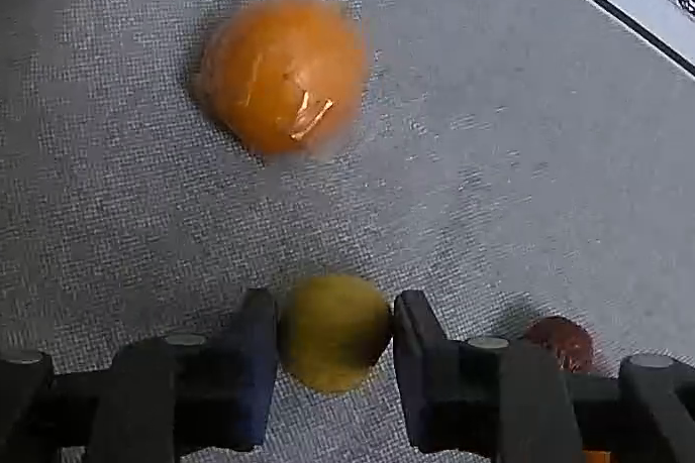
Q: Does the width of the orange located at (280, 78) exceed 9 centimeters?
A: No
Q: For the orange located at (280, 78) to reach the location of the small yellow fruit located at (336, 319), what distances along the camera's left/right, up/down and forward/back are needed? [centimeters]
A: Right 1.3 centimeters, down 4.9 centimeters, back 2.3 centimeters
